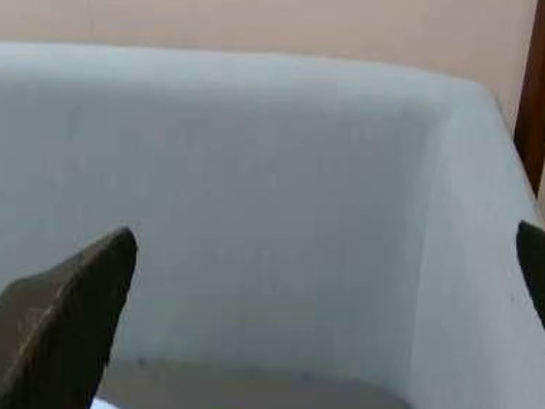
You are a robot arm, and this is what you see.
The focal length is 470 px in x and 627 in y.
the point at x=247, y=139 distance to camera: 0.706 meters
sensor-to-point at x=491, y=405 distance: 0.417 meters
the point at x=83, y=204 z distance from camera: 0.749 meters
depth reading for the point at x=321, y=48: 0.809 meters
